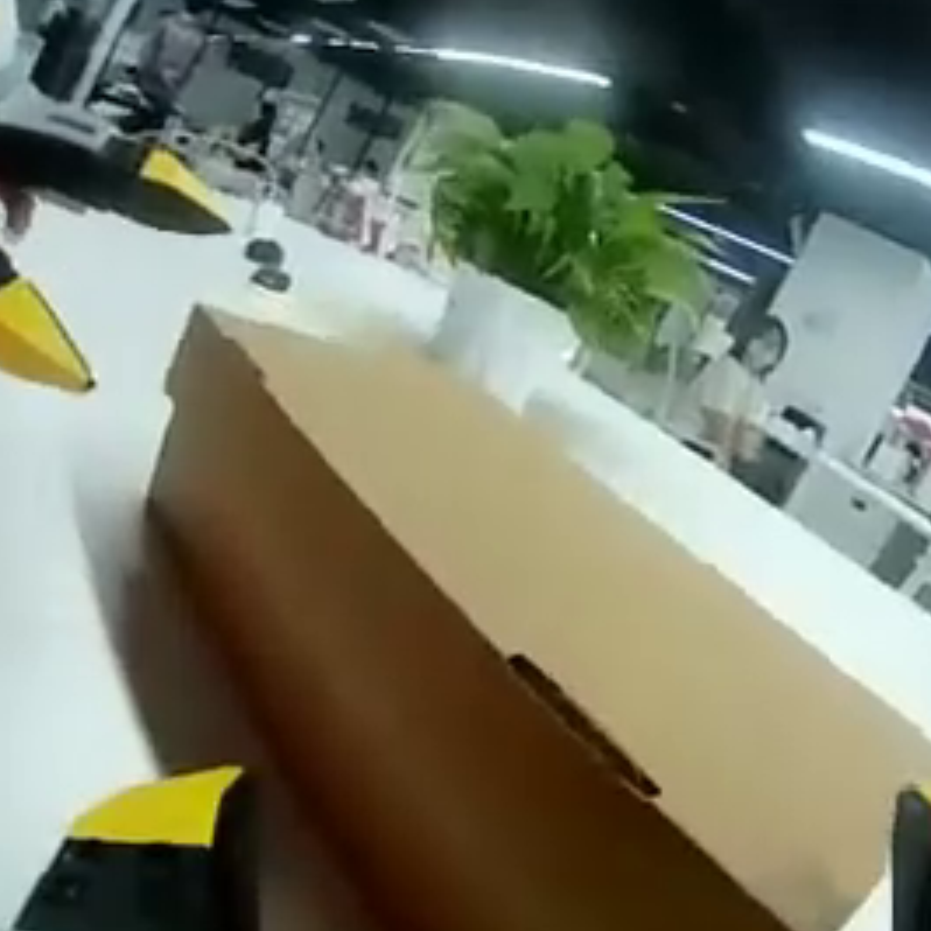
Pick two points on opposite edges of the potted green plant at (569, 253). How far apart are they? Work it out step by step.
Physical size ≈ 26.7 cm
Opposite edges: (451, 256), (689, 251)
Size in pixels = √((689 - 451)² + (256 - 251)²) = 238 px
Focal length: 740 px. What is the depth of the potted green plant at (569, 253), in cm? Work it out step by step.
Depth = focal length × physical size / size in pixels = 740 × 26.7 / 238 = 83.0 cm
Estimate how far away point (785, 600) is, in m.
0.672
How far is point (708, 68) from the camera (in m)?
3.802
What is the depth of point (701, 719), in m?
0.160
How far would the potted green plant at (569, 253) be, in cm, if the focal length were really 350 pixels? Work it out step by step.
Depth = focal length × physical size / size in pixels = 350 × 26.7 / 238 = 39.3 cm
